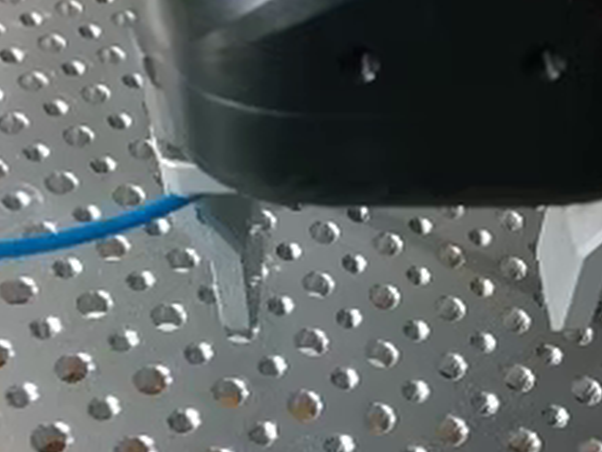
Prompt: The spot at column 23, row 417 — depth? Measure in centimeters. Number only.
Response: 20.5

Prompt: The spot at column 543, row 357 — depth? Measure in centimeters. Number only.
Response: 24.4

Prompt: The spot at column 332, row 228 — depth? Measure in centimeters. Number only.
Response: 25.8

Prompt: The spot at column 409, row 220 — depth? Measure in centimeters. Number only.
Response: 26.4

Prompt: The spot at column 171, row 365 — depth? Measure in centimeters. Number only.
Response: 22.0

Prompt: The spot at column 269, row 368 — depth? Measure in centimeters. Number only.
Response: 22.7

